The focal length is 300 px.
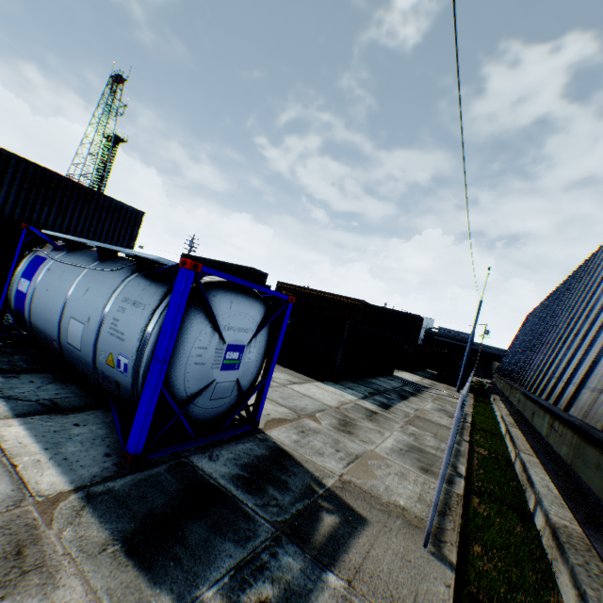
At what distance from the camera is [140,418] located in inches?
170

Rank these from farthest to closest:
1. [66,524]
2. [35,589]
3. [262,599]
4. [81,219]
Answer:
1. [81,219]
2. [66,524]
3. [262,599]
4. [35,589]

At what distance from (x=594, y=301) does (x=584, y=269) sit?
7982 millimetres

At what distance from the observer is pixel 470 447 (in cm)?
1055

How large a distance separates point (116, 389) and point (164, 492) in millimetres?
2009

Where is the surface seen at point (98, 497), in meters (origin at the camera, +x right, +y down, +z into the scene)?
(-2.38, 2.29, 3.53)

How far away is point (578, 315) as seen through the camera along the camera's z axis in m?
13.3

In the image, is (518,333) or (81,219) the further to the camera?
(518,333)

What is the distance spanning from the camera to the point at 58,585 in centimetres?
250

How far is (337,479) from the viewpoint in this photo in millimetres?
5473

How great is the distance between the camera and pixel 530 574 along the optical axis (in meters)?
4.38

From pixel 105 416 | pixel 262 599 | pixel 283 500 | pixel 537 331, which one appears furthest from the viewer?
pixel 537 331

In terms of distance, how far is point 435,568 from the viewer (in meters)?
3.91

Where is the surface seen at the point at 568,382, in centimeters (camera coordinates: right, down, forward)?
(876, 264, 988)

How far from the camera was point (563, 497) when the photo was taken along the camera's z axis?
20.1ft

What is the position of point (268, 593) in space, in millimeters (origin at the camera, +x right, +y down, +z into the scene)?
(-326, 2845, 2941)

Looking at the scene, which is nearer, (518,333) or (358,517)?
(358,517)

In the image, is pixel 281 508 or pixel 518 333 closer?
pixel 281 508

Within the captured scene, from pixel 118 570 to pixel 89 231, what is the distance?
17.2 metres

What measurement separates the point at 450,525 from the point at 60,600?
5.28 m

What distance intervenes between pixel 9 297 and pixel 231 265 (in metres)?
26.0

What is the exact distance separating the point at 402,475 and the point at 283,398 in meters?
4.17

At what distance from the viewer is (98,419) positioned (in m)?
5.20
